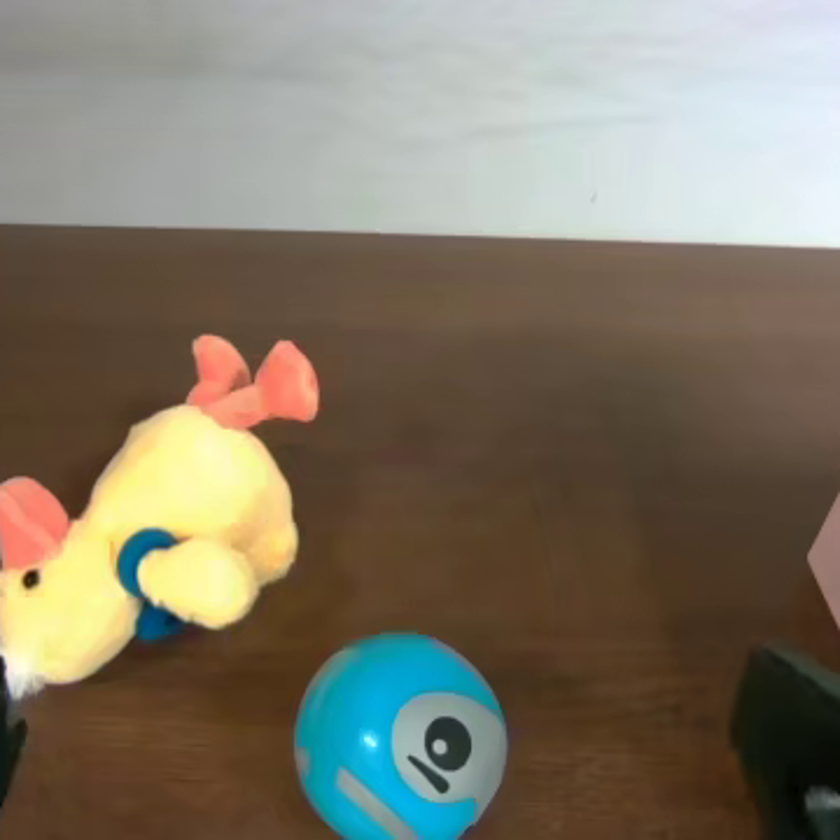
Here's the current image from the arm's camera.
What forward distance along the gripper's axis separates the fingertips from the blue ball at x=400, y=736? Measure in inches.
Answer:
2.5
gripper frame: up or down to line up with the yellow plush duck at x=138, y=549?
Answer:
down
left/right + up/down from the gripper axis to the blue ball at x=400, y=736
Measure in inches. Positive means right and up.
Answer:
[0.2, -3.2]
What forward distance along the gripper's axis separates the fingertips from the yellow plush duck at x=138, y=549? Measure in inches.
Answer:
5.2
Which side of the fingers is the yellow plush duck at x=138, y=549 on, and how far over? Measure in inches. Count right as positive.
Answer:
-3.1
